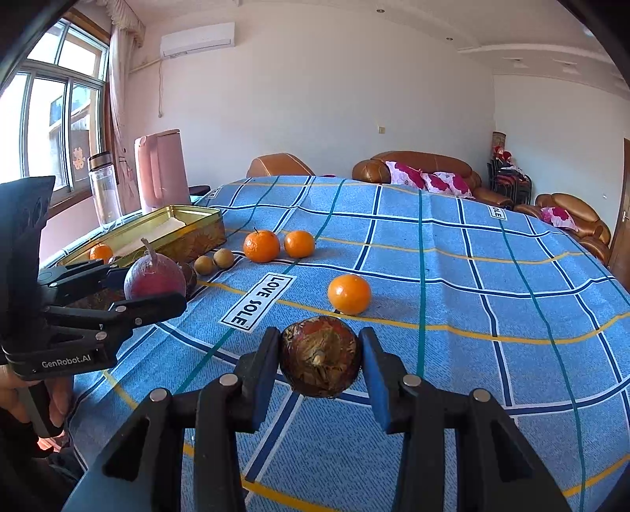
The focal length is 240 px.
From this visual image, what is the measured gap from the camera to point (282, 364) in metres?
0.105

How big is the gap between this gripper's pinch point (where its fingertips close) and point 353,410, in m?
0.055

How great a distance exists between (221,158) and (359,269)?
249.2 cm

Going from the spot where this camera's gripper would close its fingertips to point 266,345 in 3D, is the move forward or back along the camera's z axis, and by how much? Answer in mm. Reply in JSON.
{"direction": "back", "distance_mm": 30}

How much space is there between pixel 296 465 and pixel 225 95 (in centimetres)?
276.5

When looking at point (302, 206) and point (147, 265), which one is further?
point (302, 206)

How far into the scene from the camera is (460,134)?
2800 mm

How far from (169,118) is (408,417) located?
282.6 cm

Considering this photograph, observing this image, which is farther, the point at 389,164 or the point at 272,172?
the point at 389,164

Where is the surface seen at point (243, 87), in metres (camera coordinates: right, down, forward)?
(-0.762, -1.892, 1.882)

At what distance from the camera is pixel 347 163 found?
103.92 inches

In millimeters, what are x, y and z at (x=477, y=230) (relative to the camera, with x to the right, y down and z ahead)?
(261, -67, 330)

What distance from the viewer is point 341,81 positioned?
2.117 metres

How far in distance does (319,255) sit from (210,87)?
2598mm

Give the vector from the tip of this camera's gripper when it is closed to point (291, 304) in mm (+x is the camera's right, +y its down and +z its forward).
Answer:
(-26, -5, 100)

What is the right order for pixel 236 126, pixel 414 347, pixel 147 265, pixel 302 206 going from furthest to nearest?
pixel 236 126 → pixel 302 206 → pixel 414 347 → pixel 147 265

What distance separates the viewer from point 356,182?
444 mm

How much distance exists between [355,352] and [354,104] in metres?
2.979

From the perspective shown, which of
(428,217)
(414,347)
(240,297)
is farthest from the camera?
(428,217)

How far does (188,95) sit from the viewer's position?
1728mm

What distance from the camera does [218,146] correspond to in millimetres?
2129

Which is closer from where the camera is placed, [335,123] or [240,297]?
[240,297]

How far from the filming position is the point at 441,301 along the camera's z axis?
22.0cm

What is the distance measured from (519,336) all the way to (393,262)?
179 mm

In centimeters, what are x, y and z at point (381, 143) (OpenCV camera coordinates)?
(78.5, -157.2, 261.9)

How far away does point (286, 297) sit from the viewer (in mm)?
239

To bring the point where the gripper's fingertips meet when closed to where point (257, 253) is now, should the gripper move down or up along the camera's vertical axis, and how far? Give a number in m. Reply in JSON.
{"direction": "up", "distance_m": 0.058}
